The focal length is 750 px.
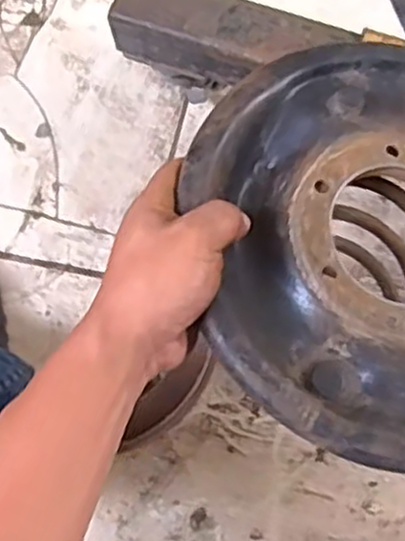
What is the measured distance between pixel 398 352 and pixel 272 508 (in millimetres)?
328

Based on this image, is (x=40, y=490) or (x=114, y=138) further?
(x=114, y=138)

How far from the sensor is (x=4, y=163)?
2.662 feet

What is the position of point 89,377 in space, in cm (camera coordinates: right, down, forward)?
(-5.4, 5.0, 36.8)

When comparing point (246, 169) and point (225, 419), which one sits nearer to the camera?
point (246, 169)

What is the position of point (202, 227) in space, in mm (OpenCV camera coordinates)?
(0, -23, 396)

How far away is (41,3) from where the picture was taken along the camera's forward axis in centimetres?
87.0

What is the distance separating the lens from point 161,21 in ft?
2.155

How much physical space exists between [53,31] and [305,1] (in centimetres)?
29.5

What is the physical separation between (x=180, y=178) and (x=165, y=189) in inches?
0.51

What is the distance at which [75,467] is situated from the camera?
1.158 feet

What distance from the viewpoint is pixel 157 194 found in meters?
0.430

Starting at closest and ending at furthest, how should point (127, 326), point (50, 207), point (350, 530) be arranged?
point (127, 326) < point (350, 530) < point (50, 207)

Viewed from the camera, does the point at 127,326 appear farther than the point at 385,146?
No

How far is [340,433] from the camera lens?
394 millimetres

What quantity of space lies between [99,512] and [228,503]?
0.387ft

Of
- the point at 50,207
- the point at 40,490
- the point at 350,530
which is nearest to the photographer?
the point at 40,490

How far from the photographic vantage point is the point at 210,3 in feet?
2.190

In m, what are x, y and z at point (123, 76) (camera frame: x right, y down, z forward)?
(-0.089, -0.218, 0.832)

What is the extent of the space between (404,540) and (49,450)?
45.1cm

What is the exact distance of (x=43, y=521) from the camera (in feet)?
1.104

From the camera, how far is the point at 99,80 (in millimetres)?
834

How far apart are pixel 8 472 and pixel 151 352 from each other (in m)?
0.088
